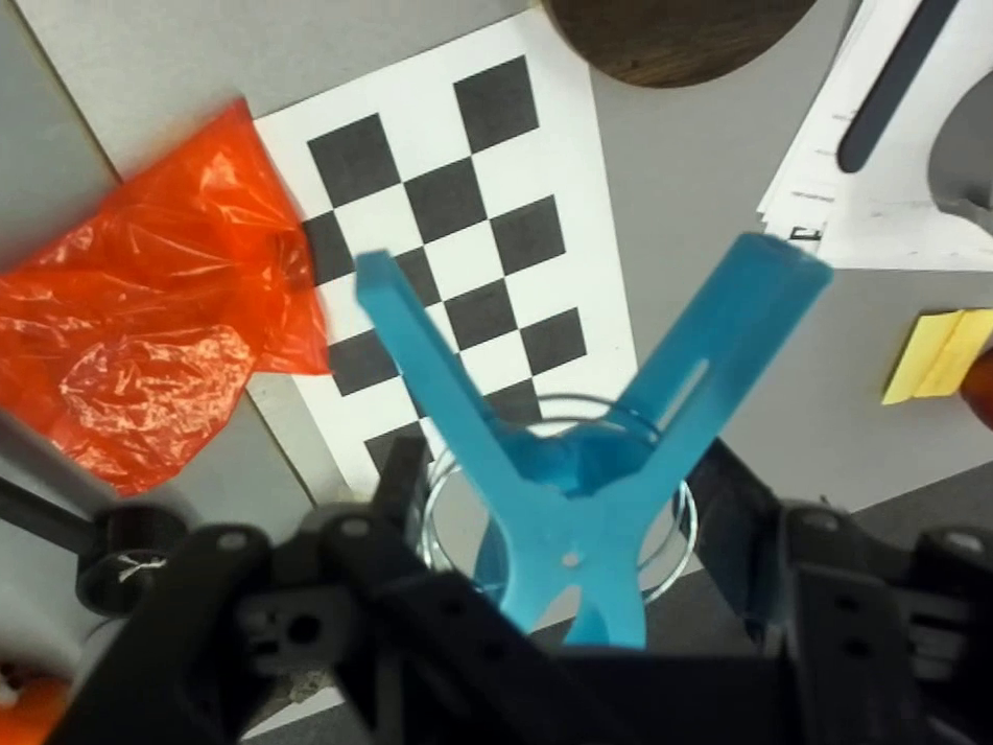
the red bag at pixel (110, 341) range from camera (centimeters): 40.5
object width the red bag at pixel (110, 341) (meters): 0.183
